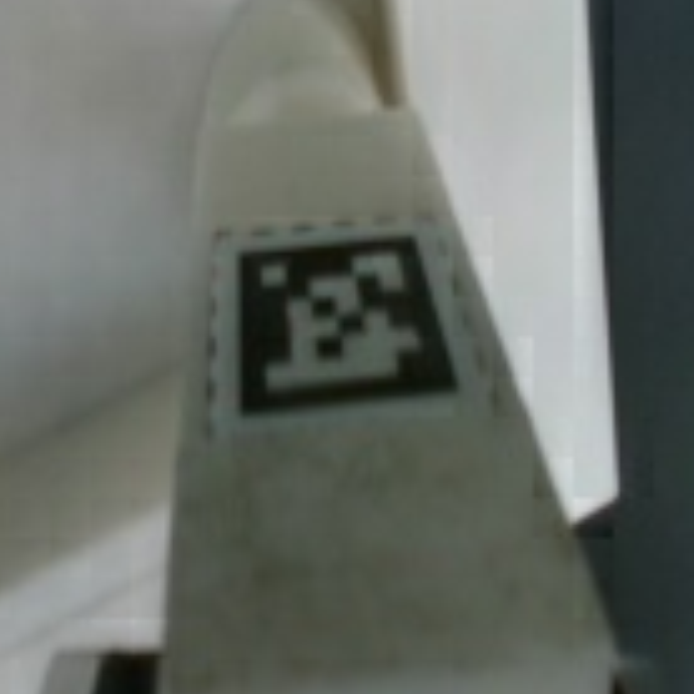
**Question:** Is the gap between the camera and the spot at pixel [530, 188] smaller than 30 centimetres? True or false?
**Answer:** true

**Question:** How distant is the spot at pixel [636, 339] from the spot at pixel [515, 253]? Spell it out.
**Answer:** six centimetres

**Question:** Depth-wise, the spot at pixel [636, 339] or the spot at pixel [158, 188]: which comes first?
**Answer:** the spot at pixel [158, 188]

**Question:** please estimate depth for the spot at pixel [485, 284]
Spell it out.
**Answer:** thirteen centimetres

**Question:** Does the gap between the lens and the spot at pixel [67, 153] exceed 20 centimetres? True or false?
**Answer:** false

